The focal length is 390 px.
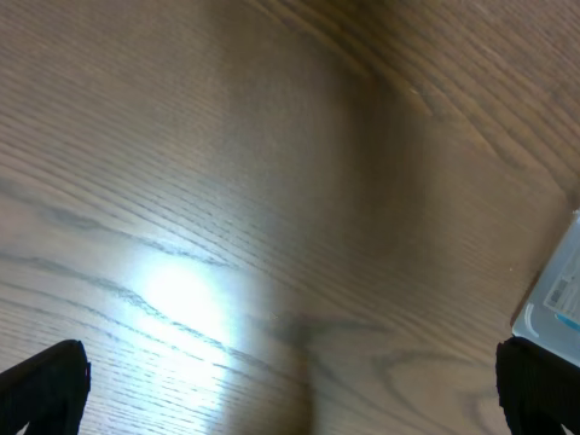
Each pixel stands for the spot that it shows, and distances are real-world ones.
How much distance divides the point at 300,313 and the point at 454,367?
173mm

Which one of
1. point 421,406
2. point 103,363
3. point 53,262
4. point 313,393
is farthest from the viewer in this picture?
point 421,406

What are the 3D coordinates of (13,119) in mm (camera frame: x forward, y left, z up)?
(277, 189, 68)

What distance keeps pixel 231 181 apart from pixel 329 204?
0.081 metres

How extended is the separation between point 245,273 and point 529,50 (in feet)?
1.002

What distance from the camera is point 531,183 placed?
0.348 m

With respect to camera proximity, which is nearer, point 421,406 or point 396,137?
point 396,137

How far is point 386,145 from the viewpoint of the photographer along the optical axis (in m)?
0.320

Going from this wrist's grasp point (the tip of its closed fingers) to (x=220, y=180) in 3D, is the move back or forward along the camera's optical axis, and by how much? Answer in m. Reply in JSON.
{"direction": "forward", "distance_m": 0.212}

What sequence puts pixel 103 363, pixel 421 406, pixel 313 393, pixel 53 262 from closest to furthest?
pixel 53 262 < pixel 103 363 < pixel 313 393 < pixel 421 406

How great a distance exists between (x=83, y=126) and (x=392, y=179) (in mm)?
238

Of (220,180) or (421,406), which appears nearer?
(220,180)

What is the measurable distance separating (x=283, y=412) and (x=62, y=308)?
0.683 ft

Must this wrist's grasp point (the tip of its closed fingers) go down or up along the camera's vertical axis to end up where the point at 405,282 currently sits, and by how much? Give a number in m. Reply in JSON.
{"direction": "down", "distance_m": 0.025}

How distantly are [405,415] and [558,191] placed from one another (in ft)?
0.862

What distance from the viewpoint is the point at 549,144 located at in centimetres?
34.3

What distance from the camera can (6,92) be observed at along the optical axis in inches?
10.74

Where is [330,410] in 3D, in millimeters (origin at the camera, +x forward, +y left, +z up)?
(368, -39, -182)

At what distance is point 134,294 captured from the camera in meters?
0.316

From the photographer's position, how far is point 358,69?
304 mm

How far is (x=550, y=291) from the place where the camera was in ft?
1.143

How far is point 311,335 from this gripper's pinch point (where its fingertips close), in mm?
263

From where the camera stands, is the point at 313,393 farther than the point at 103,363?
Yes

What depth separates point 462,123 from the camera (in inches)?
12.85

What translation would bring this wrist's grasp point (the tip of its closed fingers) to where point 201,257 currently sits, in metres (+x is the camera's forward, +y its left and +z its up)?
(0.222, 0.074, 0.002)

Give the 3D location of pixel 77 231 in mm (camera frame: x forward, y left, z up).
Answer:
(299, 158, -10)

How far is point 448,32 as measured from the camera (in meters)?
0.308
